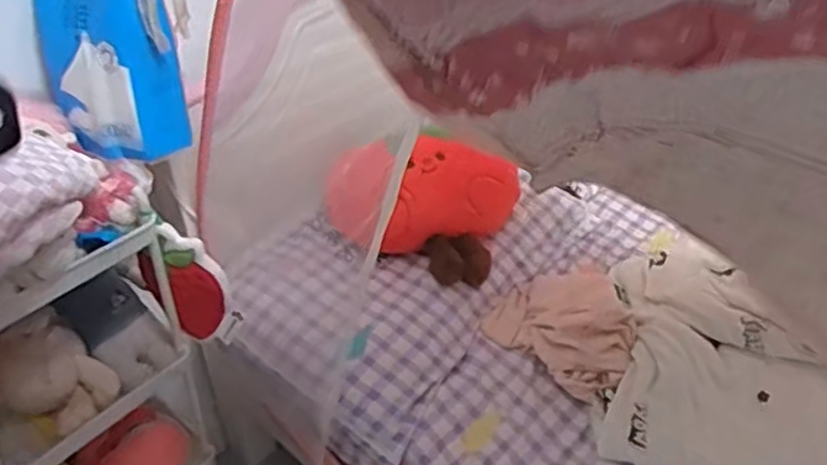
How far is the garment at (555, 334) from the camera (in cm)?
131.5
